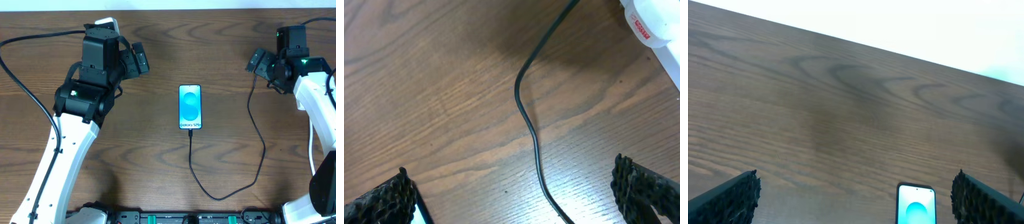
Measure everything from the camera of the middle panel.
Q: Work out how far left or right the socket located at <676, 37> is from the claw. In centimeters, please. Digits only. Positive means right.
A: 12.5
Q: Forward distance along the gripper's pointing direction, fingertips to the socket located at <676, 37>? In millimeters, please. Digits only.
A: 85
